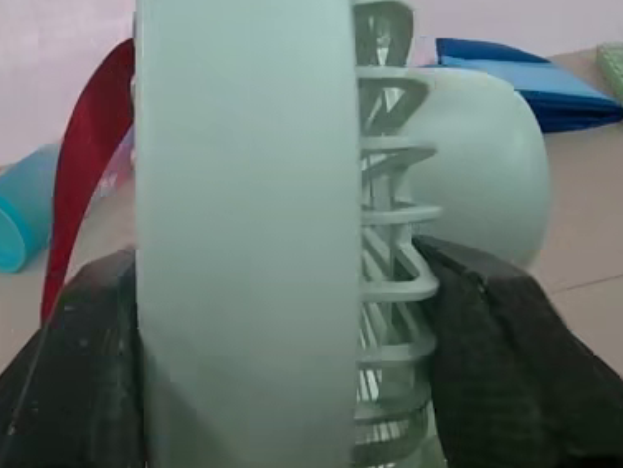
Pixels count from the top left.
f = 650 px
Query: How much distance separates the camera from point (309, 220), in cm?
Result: Approximately 6.8 centimetres.
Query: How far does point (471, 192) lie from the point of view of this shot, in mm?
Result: Approximately 117 millimetres.
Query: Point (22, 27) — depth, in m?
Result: Approximately 0.683 metres.
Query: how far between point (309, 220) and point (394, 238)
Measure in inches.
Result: Approximately 0.9 inches.
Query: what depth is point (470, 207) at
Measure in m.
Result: Approximately 0.118 metres.
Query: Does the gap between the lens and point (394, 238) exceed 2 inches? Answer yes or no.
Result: Yes.
